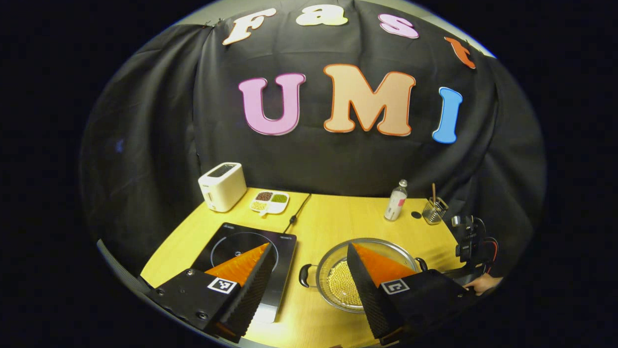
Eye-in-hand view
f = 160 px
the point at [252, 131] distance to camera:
63.8 cm.
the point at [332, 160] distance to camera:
63.0 cm.
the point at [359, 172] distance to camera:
62.9 cm.
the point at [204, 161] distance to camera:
73.4 cm.
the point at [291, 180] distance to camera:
71.9 cm.
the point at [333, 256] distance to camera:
34.5 cm.
